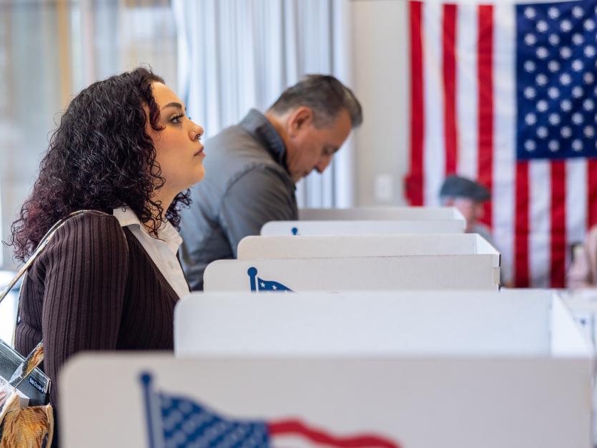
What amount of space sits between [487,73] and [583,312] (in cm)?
136

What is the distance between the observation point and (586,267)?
3.93m

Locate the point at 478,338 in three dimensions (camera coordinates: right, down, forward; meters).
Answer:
(0.18, 0.11, 0.82)

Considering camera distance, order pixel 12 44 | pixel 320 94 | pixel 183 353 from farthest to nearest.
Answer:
pixel 12 44
pixel 320 94
pixel 183 353

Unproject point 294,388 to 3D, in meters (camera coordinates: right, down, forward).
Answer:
(0.00, 0.11, 0.57)

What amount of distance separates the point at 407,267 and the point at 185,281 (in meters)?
0.37

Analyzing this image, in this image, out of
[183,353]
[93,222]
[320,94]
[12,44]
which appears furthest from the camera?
[12,44]

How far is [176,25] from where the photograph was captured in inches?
152

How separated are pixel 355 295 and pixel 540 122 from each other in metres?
3.52

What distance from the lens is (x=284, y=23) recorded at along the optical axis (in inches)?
151

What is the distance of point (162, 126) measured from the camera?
1.33 metres

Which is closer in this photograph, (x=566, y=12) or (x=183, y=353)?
(x=183, y=353)

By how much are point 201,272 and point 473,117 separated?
8.05 ft

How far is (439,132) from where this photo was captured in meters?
4.17

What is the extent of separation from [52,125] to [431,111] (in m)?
1.85

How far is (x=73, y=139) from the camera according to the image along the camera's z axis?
1284 millimetres

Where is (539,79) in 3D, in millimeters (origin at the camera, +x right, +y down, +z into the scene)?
(1168, -703, 4079)

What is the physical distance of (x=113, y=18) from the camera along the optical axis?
12.5 feet

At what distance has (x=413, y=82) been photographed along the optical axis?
414cm

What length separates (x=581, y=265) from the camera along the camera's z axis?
3936 mm

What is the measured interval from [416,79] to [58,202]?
3.12 meters

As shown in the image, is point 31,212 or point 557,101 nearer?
point 31,212

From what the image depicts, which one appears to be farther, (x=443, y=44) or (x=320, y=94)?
(x=443, y=44)
